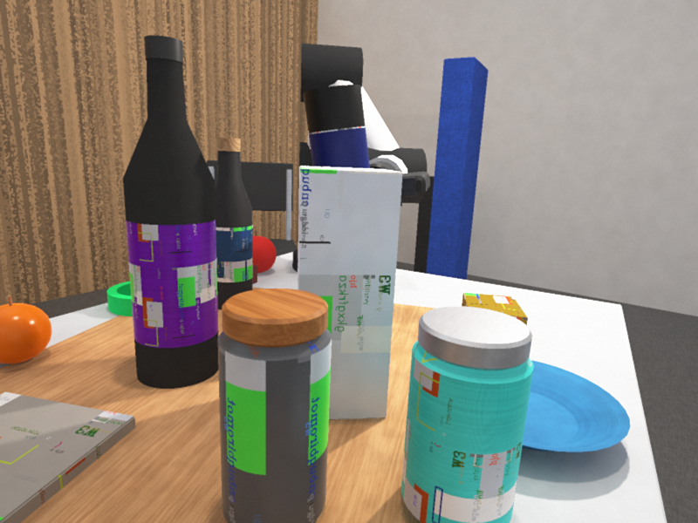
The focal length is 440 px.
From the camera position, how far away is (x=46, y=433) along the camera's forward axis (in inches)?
12.51

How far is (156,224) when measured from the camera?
370 millimetres

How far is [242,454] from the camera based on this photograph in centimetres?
23.4

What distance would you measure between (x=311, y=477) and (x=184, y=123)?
30.1 centimetres

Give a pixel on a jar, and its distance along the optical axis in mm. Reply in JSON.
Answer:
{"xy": [274, 405], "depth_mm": 225}

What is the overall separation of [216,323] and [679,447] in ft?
5.555

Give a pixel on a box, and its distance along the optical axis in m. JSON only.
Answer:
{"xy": [352, 276], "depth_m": 0.340}

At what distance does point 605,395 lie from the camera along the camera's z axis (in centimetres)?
38.3

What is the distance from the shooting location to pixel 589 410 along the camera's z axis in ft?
1.240

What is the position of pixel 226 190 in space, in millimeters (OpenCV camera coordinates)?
(-162, -94, 586)

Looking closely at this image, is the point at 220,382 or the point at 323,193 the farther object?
the point at 323,193

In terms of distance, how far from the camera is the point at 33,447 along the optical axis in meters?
0.303

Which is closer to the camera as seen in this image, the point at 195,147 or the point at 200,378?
the point at 195,147

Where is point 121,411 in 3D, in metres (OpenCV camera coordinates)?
(-0.187, 0.124, 0.365)

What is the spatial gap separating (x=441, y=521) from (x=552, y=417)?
17.6cm

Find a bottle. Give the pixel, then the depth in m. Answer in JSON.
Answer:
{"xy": [232, 224], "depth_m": 0.589}

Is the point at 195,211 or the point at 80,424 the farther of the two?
the point at 195,211

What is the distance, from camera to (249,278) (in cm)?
62.5

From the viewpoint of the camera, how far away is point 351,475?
0.303 meters

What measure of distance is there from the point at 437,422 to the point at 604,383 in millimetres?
303
